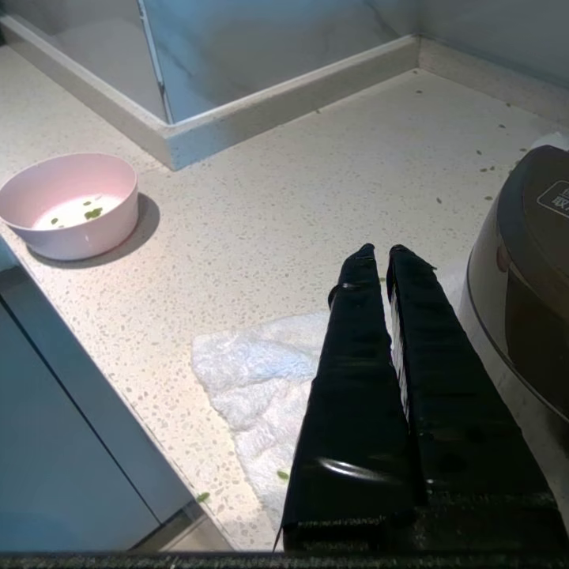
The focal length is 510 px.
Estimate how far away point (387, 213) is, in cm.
49.3
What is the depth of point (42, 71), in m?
0.707
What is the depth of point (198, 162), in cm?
55.7
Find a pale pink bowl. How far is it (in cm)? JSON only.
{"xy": [72, 176], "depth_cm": 48.8}
